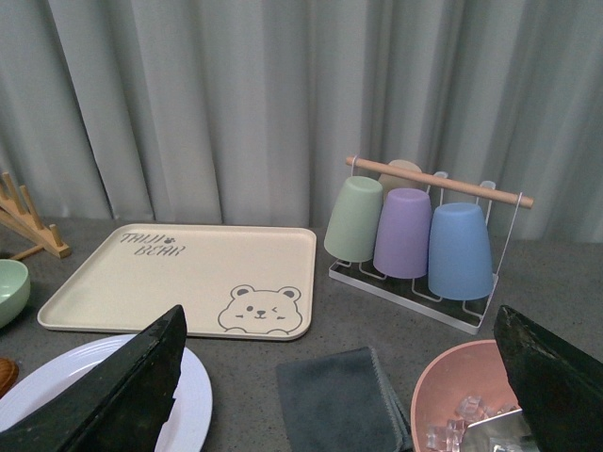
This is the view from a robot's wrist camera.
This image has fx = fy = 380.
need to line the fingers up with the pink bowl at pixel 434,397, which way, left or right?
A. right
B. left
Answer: A
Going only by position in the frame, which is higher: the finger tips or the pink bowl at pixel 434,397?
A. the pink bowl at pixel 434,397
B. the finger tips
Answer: B
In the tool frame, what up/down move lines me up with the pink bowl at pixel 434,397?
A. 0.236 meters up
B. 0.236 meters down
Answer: B
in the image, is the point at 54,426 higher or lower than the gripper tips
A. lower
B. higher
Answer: A
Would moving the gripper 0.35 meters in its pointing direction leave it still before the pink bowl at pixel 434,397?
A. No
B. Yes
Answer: A
